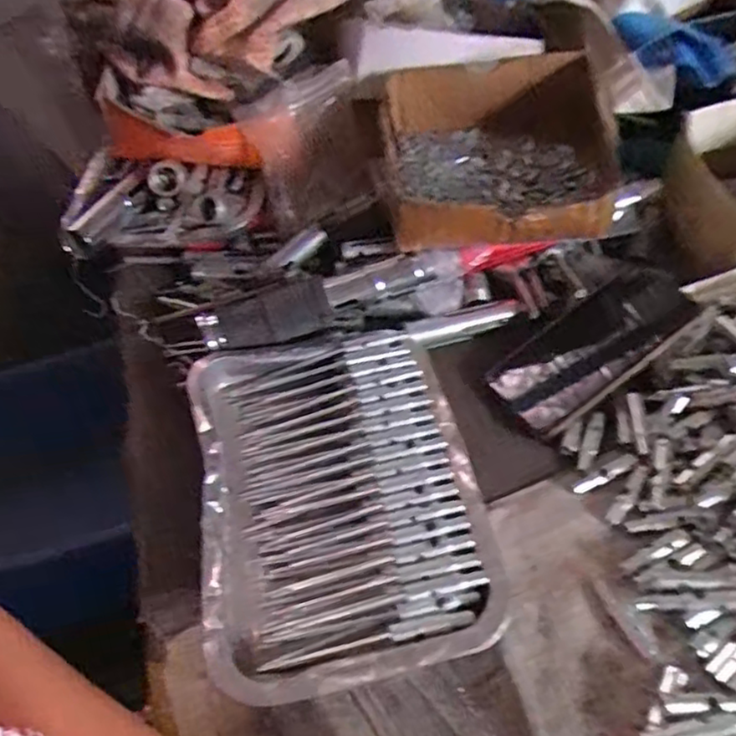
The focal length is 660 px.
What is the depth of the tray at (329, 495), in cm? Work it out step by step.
Edge pixels: (341, 336), (341, 691)
Actual size: about 24.5 cm
Apparent size = 691 - 336 = 355 px
Depth = focal length * actual size / apparent size = 660 * 24.5 / 355 = 45.5 cm
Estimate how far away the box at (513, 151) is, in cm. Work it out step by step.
Edge pixels: (383, 151), (616, 151)
Actual size: about 18.8 cm
Apparent size = 616 - 383 = 233 px
Depth = focal length * actual size / apparent size = 660 * 18.8 / 233 = 53.3 cm
